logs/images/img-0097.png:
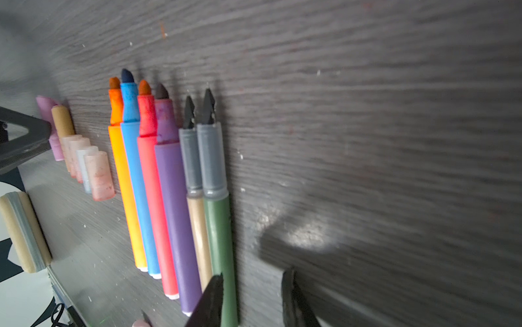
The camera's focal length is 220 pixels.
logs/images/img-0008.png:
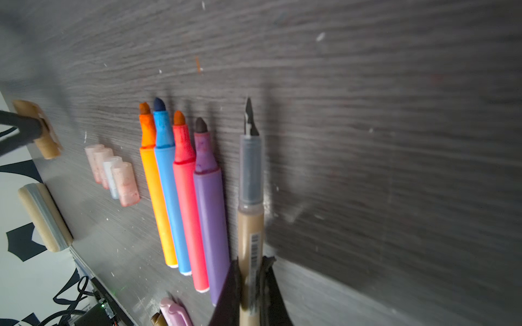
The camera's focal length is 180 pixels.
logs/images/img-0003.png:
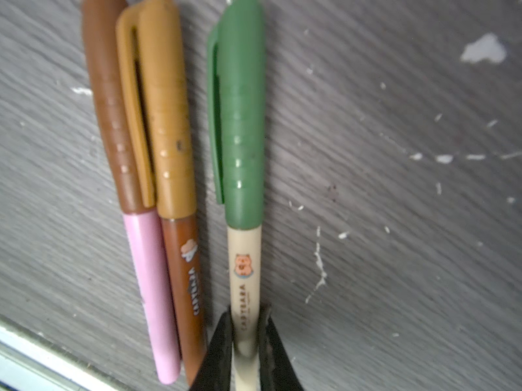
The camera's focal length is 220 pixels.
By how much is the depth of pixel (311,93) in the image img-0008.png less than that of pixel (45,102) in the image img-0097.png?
132 millimeters

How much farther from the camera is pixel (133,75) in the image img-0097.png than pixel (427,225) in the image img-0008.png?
65 millimeters

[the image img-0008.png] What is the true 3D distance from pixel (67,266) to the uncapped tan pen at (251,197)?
880 millimeters

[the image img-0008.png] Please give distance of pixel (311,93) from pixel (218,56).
45 millimeters

